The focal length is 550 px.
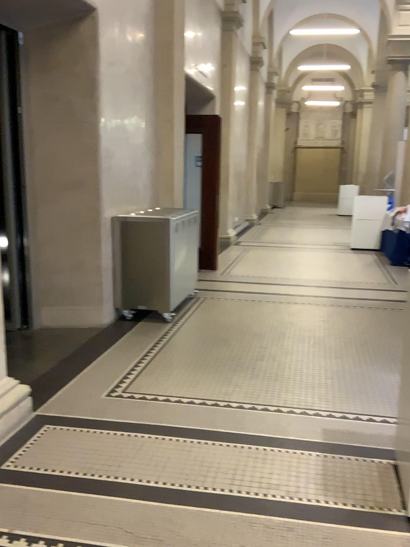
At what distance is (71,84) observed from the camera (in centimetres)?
476

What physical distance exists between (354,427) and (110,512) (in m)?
1.49

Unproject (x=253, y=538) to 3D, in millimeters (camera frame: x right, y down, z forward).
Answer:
(192, 1061, 2195)

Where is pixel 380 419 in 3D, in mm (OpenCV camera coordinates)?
(1036, 864, 3239)

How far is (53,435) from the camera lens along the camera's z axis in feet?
9.97

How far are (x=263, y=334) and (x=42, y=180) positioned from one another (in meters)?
2.36

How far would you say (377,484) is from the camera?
257 centimetres

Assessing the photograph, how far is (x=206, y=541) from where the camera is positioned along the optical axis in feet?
7.17

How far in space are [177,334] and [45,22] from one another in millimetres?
2824

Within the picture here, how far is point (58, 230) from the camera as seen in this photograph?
5.00m

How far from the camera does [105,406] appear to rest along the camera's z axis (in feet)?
11.3

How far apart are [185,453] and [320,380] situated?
1.35 meters

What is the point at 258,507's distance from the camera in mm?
2398

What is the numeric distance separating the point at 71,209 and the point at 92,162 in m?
0.45

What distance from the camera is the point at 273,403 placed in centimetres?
348

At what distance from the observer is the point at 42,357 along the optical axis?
14.0 feet

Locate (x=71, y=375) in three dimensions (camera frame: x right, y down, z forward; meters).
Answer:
(-0.94, 0.72, 3.92)

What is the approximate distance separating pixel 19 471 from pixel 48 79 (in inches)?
132
